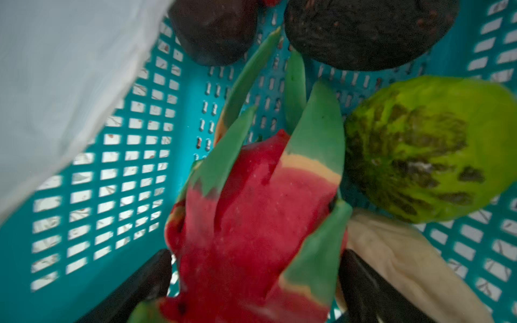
would 82 mm of forward travel leave the gripper short of the teal basket at pixel [98, 196]
(yes/no)
No.

Work out how much the end effector should move sideways and vertically to point at the teal basket at pixel [98, 196]. Measure in mm. Positive means right and down.
[-109, -8]

Break down the path from the hand to the cream fruit at pixel [405, 257] into its three gripper-frame parts. Measure in mm. Count right and down and forward as positive.
[76, -4, -2]

How far ahead of the fingertips is the mottled green fruit at pixel [427, 151], measured along the gripper's pointing direction in mm?
9

Tell me whether the mottled green fruit at pixel [427, 151] sits left of the fingers. (yes/no)
No.

how far up or down should you move the gripper, in its own frame, to line up on the mottled green fruit at pixel [427, 151] in mm? Count down as positive.
-54

